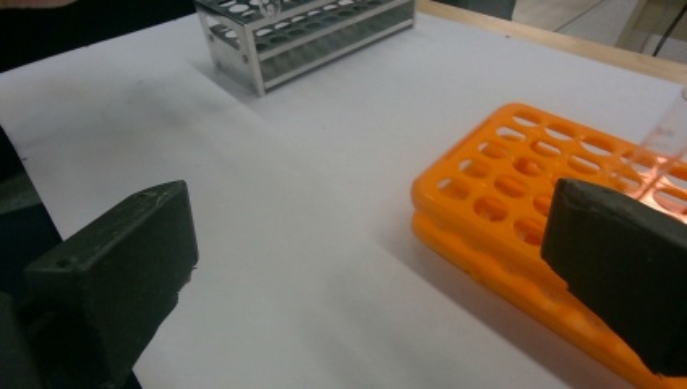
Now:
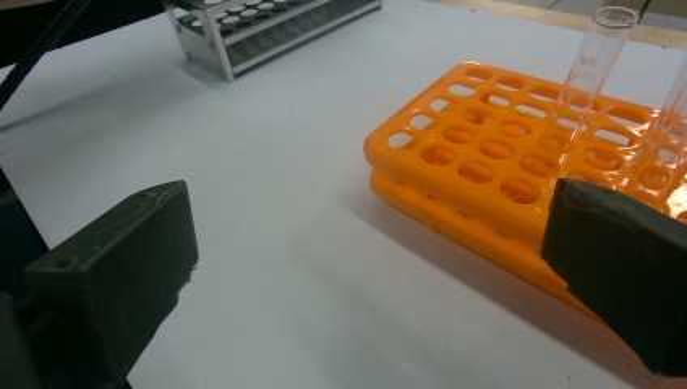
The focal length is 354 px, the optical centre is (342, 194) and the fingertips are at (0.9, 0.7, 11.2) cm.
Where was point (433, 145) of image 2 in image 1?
[485, 196]
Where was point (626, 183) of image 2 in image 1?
out of view
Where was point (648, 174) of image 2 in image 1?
out of view
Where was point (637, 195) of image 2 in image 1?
out of view
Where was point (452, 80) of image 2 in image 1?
[500, 122]
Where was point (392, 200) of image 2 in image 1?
[436, 246]
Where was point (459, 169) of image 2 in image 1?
[514, 228]
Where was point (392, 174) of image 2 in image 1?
[440, 221]
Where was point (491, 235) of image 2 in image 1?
[540, 296]
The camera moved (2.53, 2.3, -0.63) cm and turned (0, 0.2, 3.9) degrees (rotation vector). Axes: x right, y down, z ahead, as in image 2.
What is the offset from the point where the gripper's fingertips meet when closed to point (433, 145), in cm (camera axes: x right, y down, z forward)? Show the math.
Match in image 1: (485, 196)
Lens distortion: small
With the camera's turn undone = (485, 196) rotated by (0, -0.2, -3.9) degrees = (483, 186)
Parallax in x = 483 − 433 = 50 px
Pixels from centre = 483 − 342 = 141 px
Depth = (focal length × move right − pixels from centre × move ahead) / parallax = (354 × 2.53 − 141 × (-0.63)) / 50 = (895.62 − (-88.83)) / 50 = 984.45 / 50 = 19.7 cm
Right of the camera = (x − centre x) × depth / focal length = (433 − 342) × 19.7 / 354 = 5.1 cm
Down from the camera = (y − centre y) × depth / focal length = (145 − 194) × 19.7 / 354 = -2.7 cm
From the fingertips = (right, down, depth) − fingertips = (5.1, -2.7, 19.7) − (0.9, 0.7, 11.2) = (4.2, -3.4, 8.5) cm
Is that point where the fingertips would close? no
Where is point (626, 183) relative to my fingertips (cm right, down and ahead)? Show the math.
Match in image 1: out of view, so can't triangulate
Estimated depth ≈ 16.3 cm
Right of the camera = (x − centre x) × depth / focal length = (626 − 342) × 16.3 / 354 = 13.1 cm
Down from the camera = (y − centre y) × depth / focal length = (183 − 194) × 16.3 / 354 = -0.5 cm
From the fingertips = (right, down, depth) − fingertips = (13.1, -0.5, 16.3) − (0.9, 0.7, 11.2) = (12.2, -1.2, 5.1) cm
Is that point where the fingertips would close? no
